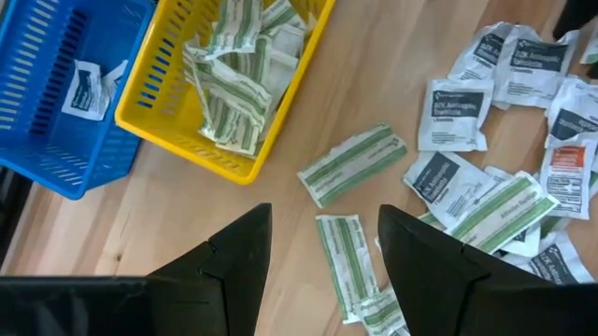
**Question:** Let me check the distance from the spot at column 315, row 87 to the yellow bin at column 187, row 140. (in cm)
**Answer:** 10.9

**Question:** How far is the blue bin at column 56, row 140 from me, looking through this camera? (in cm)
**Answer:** 27.8

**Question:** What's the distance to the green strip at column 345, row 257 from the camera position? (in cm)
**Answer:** 24.1

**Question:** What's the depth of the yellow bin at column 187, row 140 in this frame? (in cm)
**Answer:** 22.7

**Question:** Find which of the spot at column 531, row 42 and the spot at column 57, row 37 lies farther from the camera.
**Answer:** spot at column 57, row 37

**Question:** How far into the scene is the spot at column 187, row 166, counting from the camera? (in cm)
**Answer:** 26.4

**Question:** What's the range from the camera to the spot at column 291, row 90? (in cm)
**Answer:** 19.1

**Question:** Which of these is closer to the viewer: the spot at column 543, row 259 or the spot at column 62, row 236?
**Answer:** spot at column 543, row 259

